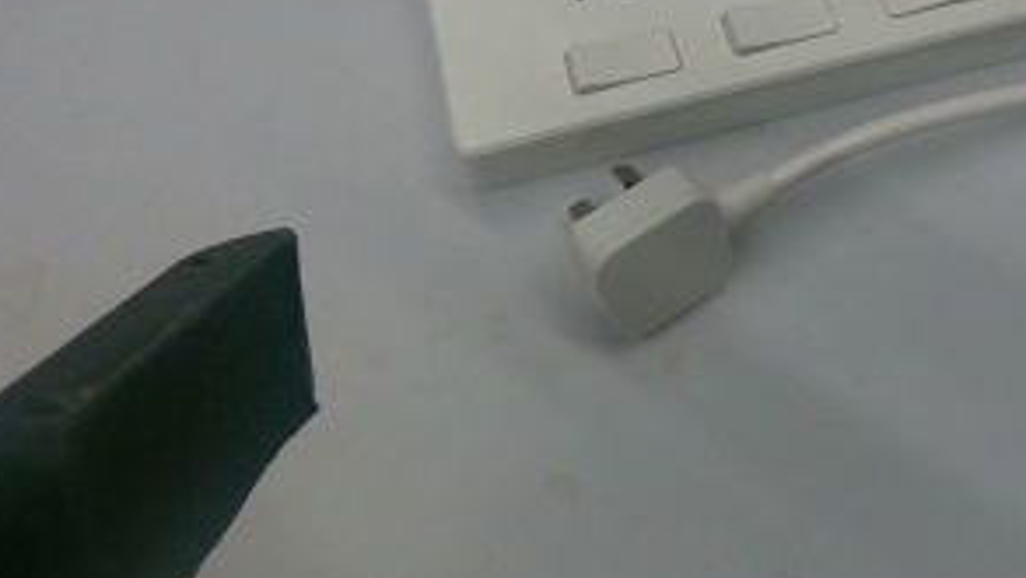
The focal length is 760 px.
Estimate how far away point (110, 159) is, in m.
0.233
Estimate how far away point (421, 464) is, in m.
0.196
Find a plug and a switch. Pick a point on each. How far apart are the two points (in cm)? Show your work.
Plug: pixel (649, 239), depth ≈ 17.8 cm
Switch: pixel (768, 22), depth ≈ 20.6 cm
Difference in the image plane ≈ 6.7 cm
Depth difference = 20.6 - 17.8 = 2.8 cm
Distance = sqrt(difference in the image plane^2 + depth difference^2) = sqrt(6.7^2 + 2.8^2) = 7.3 cm
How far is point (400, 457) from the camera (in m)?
0.197
